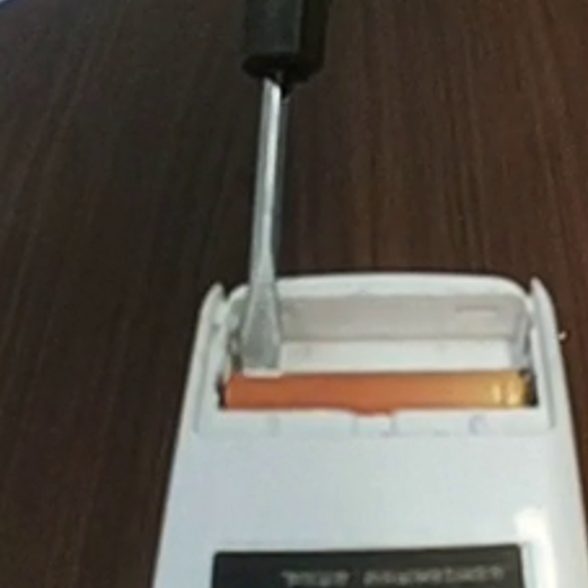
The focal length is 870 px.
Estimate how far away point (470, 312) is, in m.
0.13
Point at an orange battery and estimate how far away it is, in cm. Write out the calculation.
Location: (475, 389)
Edges: (223, 394), (529, 391)
Size in pixels = √((529 − 223)² + (394 − 391)²) = 306 px
Actual size ≈ 4.3 cm
Depth = focal length × actual size / size in pixels = 870 × 4.3 / 306 = 12.2 cm
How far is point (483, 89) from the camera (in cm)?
35.3
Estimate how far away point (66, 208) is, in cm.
41.6
